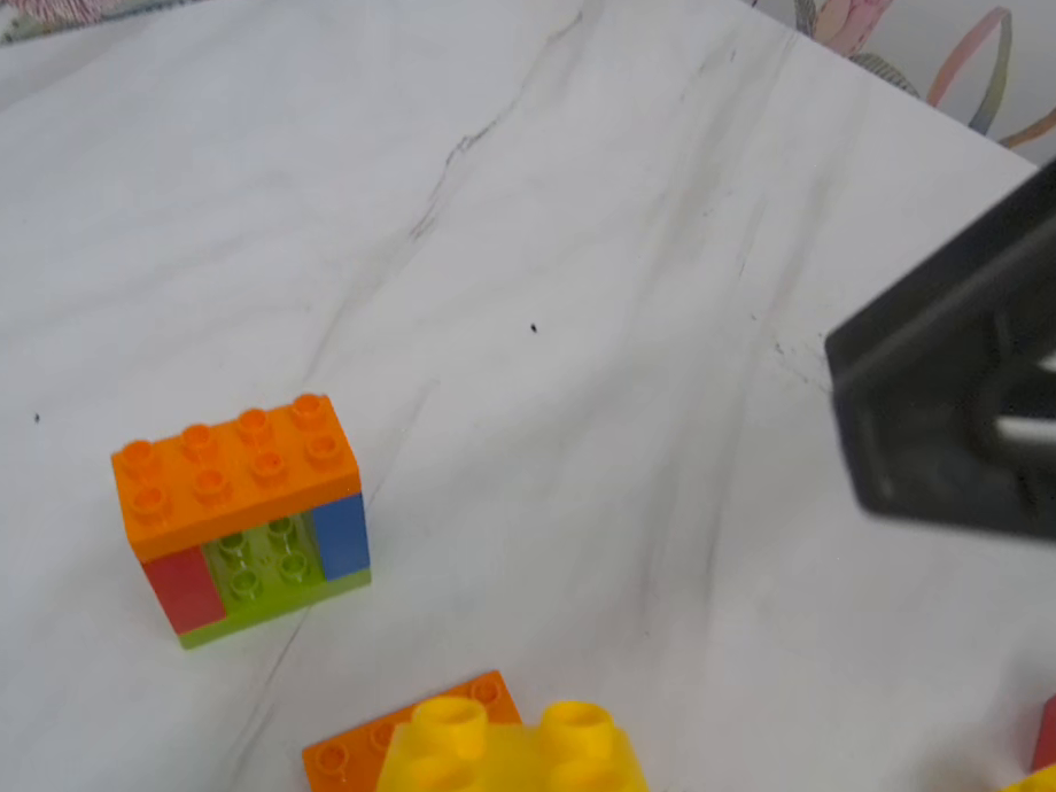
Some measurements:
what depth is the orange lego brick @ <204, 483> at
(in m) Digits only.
0.214
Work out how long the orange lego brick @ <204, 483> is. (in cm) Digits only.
6.2
